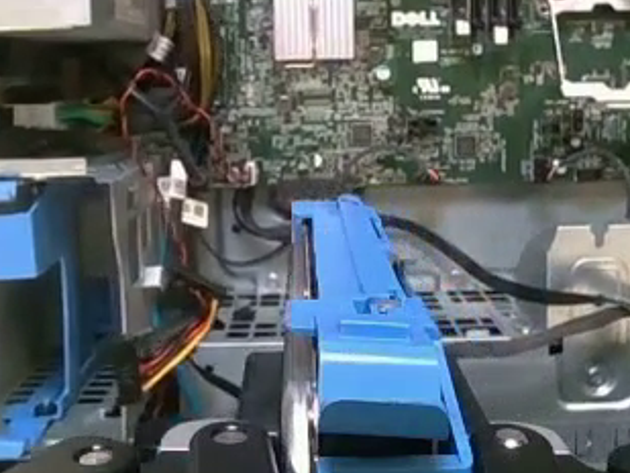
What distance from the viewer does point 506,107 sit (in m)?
0.444

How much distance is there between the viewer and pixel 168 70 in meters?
0.438

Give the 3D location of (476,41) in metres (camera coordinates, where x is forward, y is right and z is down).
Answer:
(0.435, 0.088, -0.107)

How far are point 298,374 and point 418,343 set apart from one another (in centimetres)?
2.1

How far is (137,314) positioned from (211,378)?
47 millimetres

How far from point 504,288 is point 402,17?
0.154 m

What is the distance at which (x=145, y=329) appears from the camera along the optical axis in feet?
1.147

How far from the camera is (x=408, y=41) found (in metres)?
0.436

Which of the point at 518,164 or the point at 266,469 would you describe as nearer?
the point at 266,469

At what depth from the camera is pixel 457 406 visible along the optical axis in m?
0.116

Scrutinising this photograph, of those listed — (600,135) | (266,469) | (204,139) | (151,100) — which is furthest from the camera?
(600,135)

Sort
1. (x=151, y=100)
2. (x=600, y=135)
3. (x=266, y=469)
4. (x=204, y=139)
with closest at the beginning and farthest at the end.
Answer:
(x=266, y=469)
(x=151, y=100)
(x=204, y=139)
(x=600, y=135)

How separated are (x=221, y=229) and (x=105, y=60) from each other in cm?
11.6

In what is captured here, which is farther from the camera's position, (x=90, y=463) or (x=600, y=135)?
(x=600, y=135)

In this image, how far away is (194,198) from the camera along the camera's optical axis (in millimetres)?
415

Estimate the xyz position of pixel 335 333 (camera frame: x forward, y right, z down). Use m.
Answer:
(0.123, 0.003, 0.014)

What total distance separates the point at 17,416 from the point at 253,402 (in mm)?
261

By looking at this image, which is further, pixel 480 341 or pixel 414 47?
pixel 414 47

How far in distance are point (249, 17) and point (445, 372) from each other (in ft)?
1.147

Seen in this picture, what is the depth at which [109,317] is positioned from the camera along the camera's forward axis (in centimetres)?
39.7

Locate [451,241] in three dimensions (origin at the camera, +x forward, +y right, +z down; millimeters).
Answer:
(467, 78, 2)

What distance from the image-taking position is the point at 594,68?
1.448 feet

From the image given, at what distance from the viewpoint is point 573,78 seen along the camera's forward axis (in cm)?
44.3
